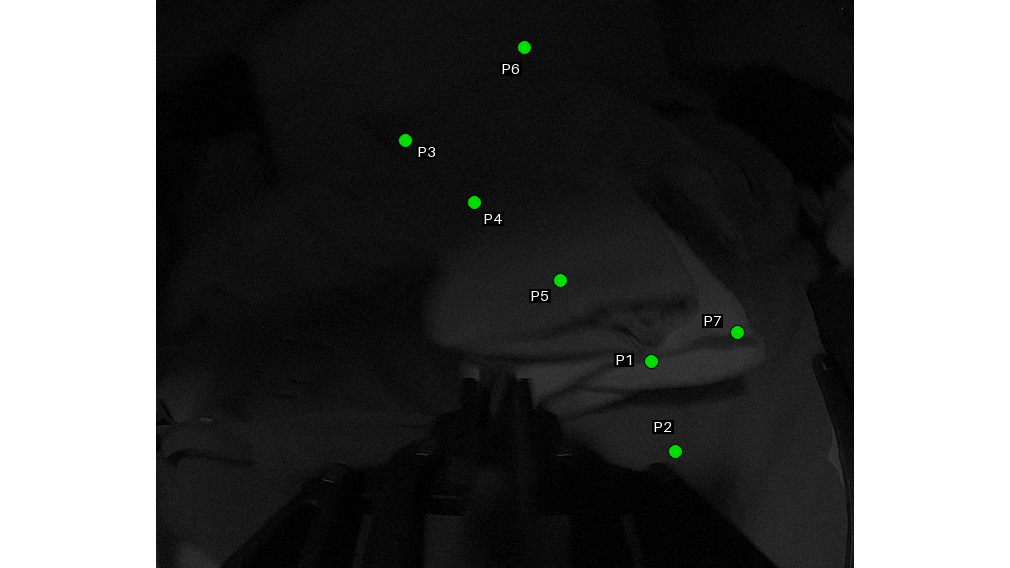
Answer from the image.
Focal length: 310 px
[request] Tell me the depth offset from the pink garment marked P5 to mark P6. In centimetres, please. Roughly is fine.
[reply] It's 57 centimetres farther away.
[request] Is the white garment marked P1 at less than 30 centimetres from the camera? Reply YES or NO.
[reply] YES
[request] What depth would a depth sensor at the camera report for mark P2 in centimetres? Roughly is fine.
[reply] Around 16 centimetres.
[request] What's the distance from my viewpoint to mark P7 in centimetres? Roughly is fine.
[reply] That's 14 centimetres.
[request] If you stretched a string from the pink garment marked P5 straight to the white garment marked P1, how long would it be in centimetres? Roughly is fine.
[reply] My estimate is 8 centimetres.
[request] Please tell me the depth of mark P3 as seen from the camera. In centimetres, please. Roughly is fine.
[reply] It's about 73 centimetres away.
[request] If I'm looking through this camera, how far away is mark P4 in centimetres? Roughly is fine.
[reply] It's 44 centimetres away.
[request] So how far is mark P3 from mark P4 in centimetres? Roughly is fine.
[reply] It's about 45 centimetres.
